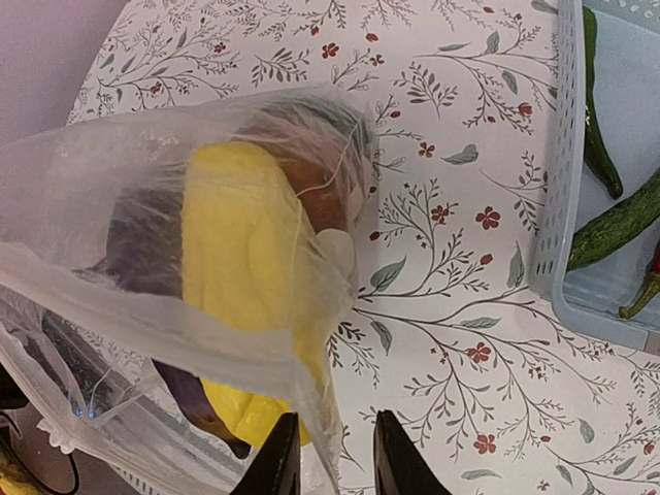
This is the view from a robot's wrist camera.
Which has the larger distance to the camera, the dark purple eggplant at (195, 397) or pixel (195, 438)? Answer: Pixel (195, 438)
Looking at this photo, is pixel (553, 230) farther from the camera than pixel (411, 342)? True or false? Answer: False
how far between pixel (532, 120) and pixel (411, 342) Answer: Around 7.6 in
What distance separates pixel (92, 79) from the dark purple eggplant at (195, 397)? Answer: Around 19.5 in
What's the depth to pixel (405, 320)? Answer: Around 9.6 in
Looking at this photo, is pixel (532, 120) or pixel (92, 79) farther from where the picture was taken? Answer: Pixel (92, 79)
